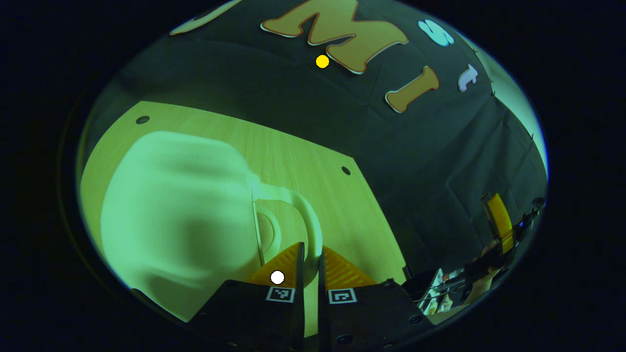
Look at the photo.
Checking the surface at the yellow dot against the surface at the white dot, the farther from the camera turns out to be the surface at the yellow dot.
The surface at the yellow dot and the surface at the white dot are 553 mm apart.
